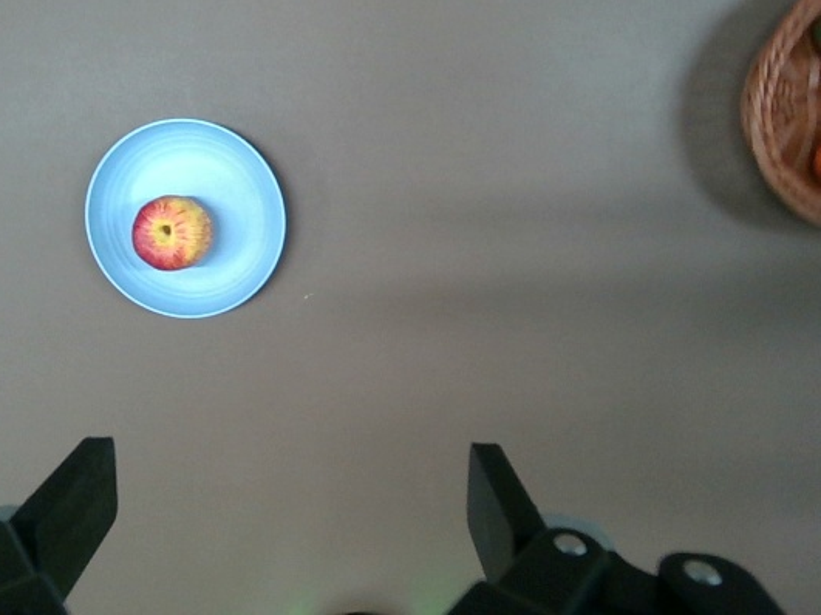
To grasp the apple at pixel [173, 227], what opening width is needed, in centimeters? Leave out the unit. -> 7.4
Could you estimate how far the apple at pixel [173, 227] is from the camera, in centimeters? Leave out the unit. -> 55.7
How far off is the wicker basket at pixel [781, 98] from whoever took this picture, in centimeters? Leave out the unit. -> 57.4
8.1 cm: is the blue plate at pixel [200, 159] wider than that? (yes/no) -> yes
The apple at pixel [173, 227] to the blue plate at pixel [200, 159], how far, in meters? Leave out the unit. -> 0.085
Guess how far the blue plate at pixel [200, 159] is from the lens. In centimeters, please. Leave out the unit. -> 60.3
